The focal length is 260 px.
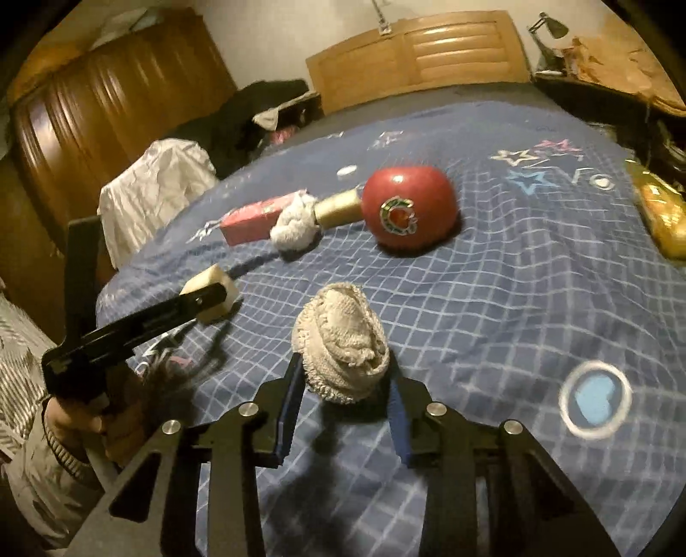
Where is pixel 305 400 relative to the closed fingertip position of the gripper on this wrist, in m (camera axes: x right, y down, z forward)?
(-0.022, 0.025, 0.008)

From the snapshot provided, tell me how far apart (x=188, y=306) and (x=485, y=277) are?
213 mm

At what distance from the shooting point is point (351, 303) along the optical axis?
109 millimetres

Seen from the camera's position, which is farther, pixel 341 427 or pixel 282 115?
pixel 282 115

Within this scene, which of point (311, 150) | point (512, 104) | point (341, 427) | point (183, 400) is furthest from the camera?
point (311, 150)

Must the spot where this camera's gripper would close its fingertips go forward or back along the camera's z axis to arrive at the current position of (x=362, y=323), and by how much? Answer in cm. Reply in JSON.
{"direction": "back", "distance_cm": 2.2}

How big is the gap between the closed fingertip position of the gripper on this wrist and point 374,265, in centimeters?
10.1

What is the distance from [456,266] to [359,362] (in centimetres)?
11.1

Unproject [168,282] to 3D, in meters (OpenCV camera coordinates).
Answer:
(-0.305, -0.015, 0.386)

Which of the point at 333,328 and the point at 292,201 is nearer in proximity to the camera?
the point at 333,328

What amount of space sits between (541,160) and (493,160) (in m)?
0.07

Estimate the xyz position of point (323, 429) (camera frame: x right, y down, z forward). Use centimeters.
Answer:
(-1.0, 7.0, 11.9)

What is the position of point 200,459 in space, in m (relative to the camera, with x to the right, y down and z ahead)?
(-0.044, 0.053, 0.060)

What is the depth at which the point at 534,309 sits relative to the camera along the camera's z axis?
4.44 inches

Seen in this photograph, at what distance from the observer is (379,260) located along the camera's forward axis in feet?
0.69

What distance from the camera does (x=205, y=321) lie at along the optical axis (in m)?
0.23

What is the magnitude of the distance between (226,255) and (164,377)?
201 mm

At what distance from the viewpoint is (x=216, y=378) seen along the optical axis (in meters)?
0.17

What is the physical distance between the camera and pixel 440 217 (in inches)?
7.12

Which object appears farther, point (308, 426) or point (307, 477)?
point (308, 426)

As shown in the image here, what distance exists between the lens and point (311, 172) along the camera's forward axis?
1.730ft

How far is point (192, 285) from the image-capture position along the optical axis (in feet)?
0.73

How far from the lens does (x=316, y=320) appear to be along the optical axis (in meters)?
0.11

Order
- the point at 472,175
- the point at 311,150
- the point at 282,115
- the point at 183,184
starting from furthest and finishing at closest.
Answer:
the point at 282,115
the point at 183,184
the point at 311,150
the point at 472,175

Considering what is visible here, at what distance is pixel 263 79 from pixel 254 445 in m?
2.59

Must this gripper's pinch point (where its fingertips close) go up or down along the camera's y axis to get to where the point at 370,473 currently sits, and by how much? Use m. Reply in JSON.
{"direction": "down", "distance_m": 0.043}

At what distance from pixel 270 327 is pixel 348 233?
0.404 ft
